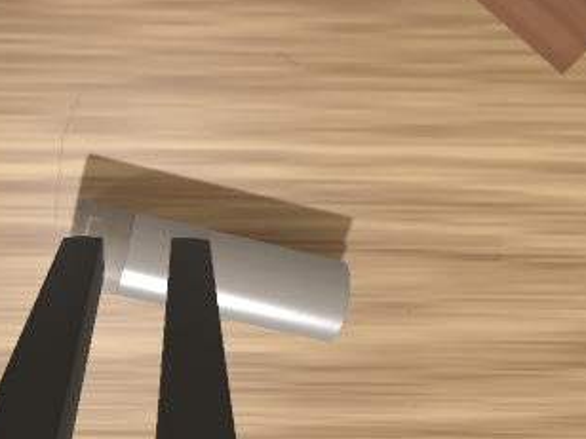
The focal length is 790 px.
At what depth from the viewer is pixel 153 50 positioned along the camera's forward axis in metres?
0.181

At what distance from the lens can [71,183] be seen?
0.647ft

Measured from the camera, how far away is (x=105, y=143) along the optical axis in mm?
192

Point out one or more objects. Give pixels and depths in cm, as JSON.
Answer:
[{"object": "battery", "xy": [238, 268], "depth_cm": 19.5}]

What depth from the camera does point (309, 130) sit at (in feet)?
0.645
